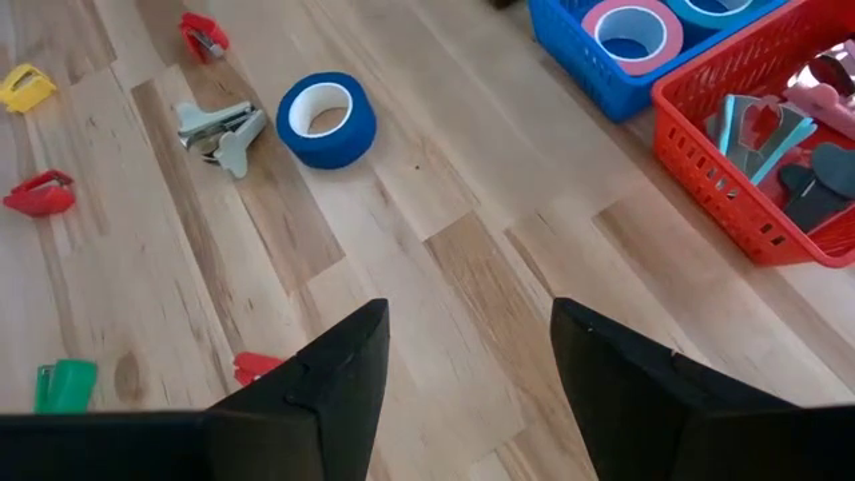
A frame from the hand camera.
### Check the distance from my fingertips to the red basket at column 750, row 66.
9.5 in

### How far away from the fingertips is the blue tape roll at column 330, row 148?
7.7 in

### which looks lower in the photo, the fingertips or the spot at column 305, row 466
the spot at column 305, row 466

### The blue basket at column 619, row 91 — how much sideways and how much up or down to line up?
3.5 in right, 2.0 in up

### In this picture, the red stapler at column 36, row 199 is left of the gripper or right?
left

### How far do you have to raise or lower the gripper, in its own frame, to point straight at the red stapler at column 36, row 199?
0.9 in down

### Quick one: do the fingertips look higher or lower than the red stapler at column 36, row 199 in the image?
lower

